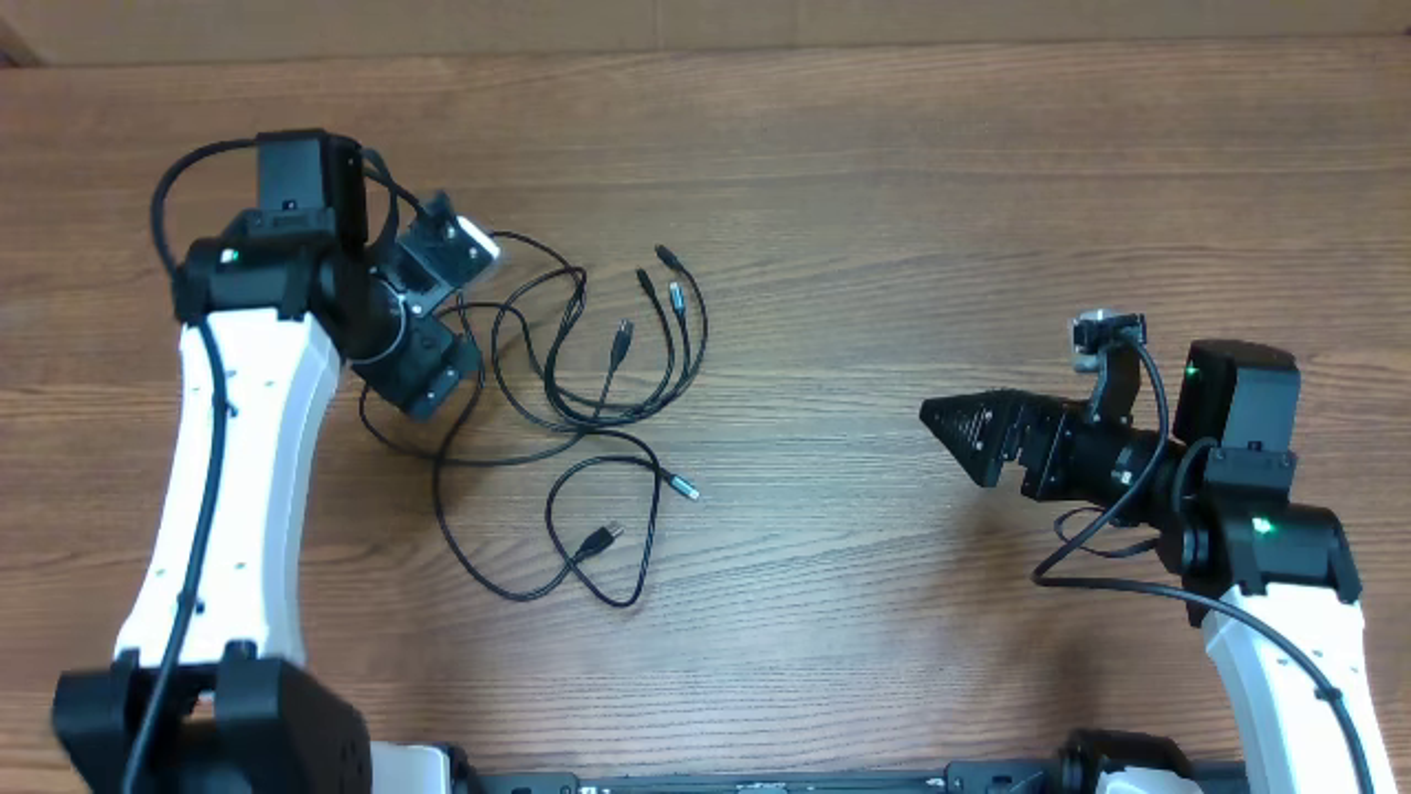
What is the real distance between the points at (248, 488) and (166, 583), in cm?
5.0
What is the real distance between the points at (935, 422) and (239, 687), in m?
0.48
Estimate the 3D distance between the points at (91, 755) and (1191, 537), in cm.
53.0
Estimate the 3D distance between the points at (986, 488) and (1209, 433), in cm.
13.8
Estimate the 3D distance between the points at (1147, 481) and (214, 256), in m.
0.55
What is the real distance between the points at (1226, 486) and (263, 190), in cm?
57.5
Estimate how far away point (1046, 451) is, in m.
0.65
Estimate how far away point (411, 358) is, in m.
0.69
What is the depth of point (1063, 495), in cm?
68.0
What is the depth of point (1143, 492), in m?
0.63
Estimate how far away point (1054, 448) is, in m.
0.65
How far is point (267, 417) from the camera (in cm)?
46.4
